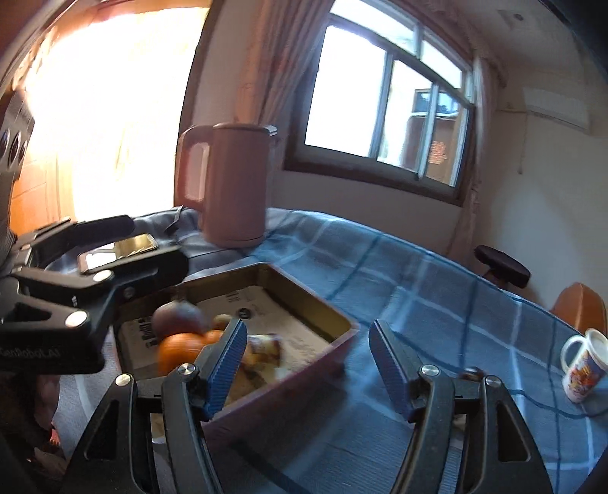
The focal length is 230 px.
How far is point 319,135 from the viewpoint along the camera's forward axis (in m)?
1.194

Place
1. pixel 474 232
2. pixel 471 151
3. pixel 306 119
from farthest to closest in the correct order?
pixel 474 232
pixel 471 151
pixel 306 119

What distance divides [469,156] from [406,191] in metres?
0.988

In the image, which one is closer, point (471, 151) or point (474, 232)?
point (471, 151)

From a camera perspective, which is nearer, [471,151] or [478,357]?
[478,357]

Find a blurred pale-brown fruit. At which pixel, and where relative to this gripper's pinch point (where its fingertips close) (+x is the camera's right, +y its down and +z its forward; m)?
(264, 348), offset (-0.035, 0.034, 0.051)

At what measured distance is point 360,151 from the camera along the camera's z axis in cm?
135.4

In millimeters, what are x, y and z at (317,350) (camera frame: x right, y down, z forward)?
(11, 90, 225)

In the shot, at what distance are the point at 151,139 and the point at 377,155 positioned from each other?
52.20 inches

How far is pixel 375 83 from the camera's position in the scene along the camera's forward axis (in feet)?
3.741

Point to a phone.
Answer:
(118,251)

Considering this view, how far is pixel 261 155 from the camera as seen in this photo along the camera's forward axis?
38.0cm

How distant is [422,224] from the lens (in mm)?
1749

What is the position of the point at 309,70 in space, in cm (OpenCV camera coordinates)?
(1.7, -98.7, 90.4)

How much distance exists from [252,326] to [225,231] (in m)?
0.223

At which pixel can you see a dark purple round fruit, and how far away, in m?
(177, 317), 0.174 m

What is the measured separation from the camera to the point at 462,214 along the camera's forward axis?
1900 millimetres

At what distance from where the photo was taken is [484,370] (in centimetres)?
21.1

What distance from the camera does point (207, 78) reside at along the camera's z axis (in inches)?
29.52

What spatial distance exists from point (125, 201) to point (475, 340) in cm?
139.6

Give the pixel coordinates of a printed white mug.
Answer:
(583, 367)

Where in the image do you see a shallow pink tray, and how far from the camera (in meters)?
[304,304], 0.259 meters

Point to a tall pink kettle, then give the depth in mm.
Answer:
[232, 186], 384 mm
